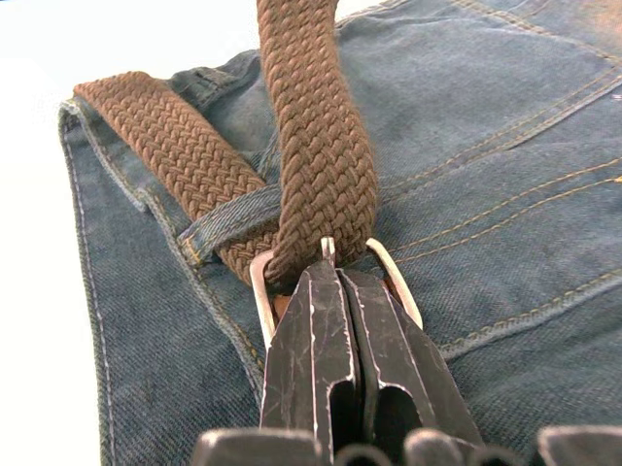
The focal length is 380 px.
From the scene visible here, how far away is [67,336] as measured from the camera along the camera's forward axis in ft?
0.415

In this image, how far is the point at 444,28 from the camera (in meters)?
0.221

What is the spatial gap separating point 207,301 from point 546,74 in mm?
189

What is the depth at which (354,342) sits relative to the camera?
0.216 feet

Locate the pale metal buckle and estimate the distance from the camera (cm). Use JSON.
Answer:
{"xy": [260, 292], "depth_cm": 10.0}

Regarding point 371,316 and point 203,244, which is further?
point 203,244

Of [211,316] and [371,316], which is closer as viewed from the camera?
[371,316]

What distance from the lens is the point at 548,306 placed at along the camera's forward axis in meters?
0.106

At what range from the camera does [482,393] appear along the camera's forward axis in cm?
9.3

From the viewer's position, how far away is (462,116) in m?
0.171

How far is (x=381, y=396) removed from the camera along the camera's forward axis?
0.192ft

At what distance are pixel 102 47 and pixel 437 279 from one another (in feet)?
0.954

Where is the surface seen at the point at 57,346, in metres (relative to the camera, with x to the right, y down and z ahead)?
(-0.084, 0.037, 0.124)

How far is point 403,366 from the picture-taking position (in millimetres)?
61

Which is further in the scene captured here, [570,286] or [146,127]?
[146,127]

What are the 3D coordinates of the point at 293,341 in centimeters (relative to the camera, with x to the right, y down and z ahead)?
(-0.3, 1.8, 6.4)

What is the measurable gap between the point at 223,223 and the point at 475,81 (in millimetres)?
145

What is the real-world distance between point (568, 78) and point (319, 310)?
0.187 m
